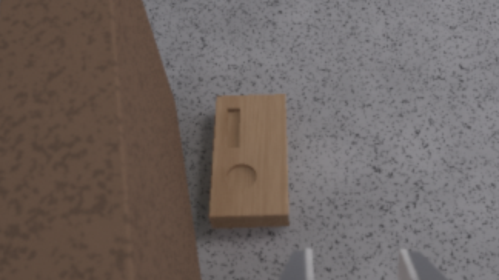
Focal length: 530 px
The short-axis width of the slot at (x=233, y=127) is 0.8 centimetres.
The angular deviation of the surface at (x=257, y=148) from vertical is 90°.
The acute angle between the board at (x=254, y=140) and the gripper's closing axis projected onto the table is 88°.
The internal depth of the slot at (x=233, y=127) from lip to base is 0.4 centimetres.
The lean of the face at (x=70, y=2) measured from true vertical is 90°.
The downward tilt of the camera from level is 55°.
